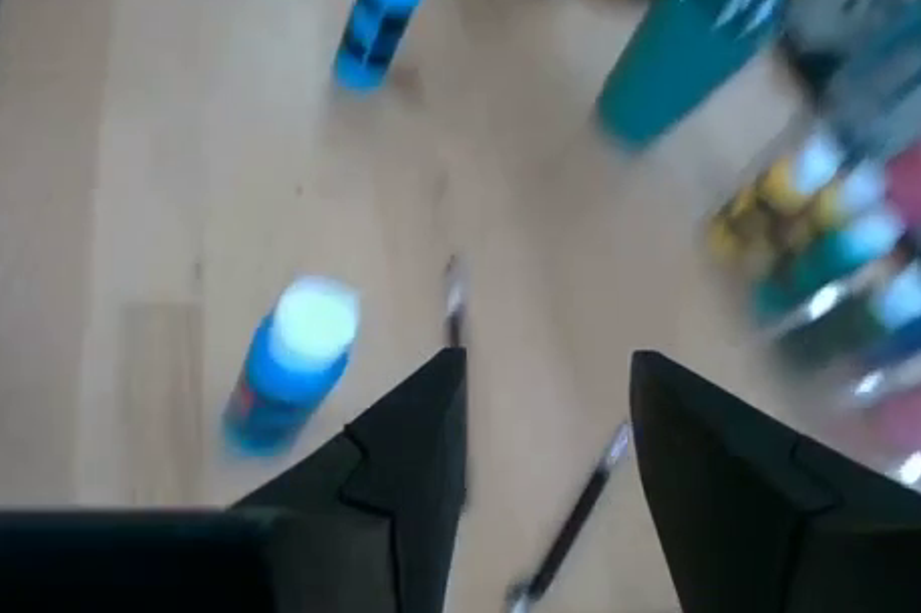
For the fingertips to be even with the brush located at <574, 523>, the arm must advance 16.0 centimeters.
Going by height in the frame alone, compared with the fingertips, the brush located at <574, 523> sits lower.
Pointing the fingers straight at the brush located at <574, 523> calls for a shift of 2.7 centimeters right and 17.5 centimeters down.
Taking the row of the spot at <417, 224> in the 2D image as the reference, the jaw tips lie below it.
